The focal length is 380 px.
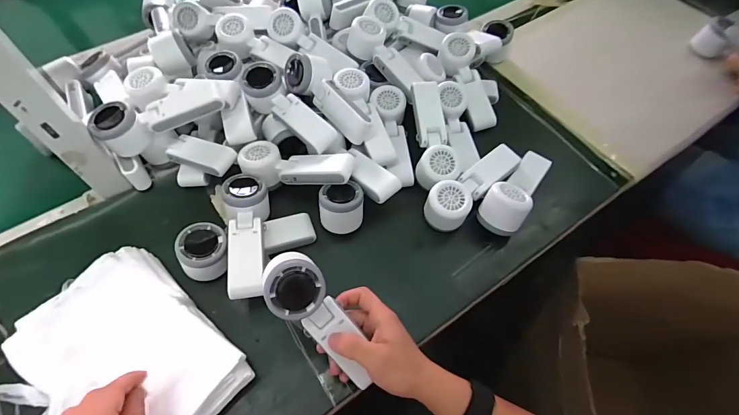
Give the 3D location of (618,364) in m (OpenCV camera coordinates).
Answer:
(0.611, 0.385, 0.931)

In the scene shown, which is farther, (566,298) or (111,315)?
(566,298)

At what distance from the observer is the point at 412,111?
22.71 inches

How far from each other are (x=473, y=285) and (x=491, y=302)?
0.367 meters

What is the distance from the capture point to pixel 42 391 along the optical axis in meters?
0.377

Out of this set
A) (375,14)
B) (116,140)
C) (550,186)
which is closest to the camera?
(116,140)

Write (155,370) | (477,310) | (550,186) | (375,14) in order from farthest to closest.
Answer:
(477,310) → (375,14) → (550,186) → (155,370)

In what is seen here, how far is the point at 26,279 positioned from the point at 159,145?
0.232m

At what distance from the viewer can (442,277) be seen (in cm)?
50.1

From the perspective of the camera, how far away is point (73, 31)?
3.030 ft

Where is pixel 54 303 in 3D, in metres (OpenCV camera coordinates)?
(-0.347, 0.106, 0.420)

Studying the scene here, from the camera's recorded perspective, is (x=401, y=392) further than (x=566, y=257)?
No

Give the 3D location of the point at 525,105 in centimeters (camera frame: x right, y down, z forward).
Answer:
(28.1, -18.4, 68.2)

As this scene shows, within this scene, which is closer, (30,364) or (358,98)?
(30,364)

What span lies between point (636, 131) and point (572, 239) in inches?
9.45

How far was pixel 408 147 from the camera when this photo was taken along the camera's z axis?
57.7cm

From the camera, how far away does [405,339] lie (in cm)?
39.6

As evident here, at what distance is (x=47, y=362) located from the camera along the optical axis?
377 millimetres

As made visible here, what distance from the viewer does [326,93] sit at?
1.774 feet

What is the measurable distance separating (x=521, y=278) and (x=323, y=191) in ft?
1.579

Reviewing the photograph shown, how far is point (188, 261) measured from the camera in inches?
17.49

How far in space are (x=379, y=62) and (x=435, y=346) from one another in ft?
2.136

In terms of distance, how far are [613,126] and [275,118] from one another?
2.151 feet
